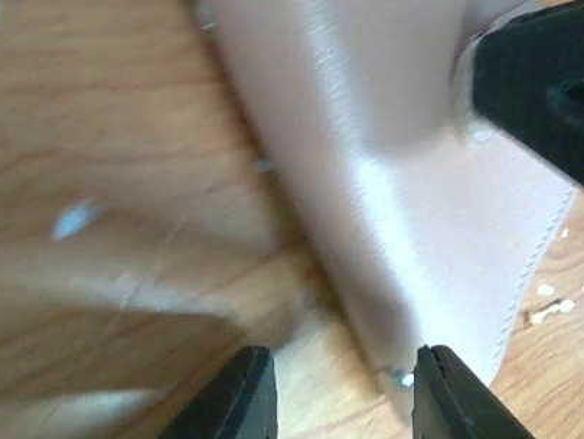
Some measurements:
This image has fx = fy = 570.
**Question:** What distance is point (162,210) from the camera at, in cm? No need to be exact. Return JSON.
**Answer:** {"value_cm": 8}

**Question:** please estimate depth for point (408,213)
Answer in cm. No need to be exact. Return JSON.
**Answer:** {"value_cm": 10}

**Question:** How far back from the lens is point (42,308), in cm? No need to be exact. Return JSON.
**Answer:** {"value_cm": 8}

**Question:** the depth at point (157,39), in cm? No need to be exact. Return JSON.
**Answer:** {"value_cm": 8}

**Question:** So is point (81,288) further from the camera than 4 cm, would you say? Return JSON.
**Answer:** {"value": true}

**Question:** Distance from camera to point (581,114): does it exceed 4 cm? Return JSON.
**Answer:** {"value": true}

